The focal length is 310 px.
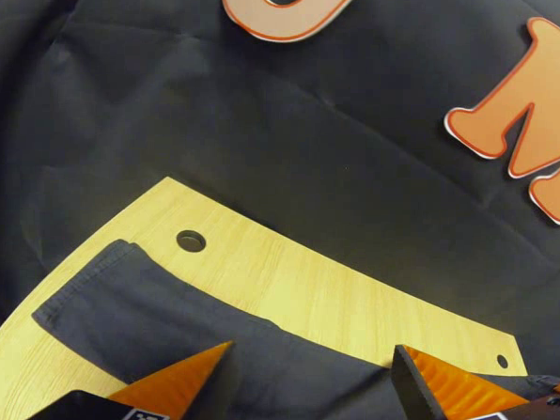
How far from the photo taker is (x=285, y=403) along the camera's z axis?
0.341 meters

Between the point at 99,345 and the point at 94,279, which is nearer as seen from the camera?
the point at 99,345

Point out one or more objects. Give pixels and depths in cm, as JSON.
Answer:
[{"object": "light wooden table", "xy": [302, 273], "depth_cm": 63.6}, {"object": "black cloth wall", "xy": [283, 123], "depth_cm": 54.9}]

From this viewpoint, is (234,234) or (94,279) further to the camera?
(234,234)

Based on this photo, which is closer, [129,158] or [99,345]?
[99,345]

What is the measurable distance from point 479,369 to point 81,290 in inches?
34.96

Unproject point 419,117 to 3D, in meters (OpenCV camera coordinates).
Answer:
(0.223, -0.175, 0.432)

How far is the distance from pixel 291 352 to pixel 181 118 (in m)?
0.574

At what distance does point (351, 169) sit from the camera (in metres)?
0.554

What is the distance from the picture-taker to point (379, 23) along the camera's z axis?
0.354 meters

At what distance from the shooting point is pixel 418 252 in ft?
2.031

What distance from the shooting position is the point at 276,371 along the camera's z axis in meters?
0.390

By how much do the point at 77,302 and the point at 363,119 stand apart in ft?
1.826

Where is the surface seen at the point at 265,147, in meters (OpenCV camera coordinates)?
(-0.032, -0.145, 0.599)

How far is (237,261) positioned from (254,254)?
5.4 centimetres

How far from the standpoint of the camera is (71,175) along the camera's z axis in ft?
2.083

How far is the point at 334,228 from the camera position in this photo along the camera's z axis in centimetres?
66.3

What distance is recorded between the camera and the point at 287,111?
1.732 ft
